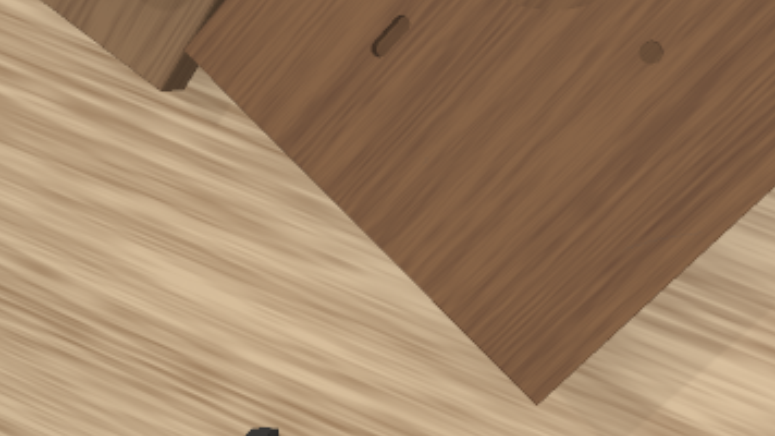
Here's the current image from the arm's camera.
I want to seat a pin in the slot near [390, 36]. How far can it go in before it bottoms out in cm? ~0.5cm
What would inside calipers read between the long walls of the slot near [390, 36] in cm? ~0.4cm
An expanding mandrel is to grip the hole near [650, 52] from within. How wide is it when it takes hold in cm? ~0.5cm
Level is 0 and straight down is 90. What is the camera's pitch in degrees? ~72 degrees
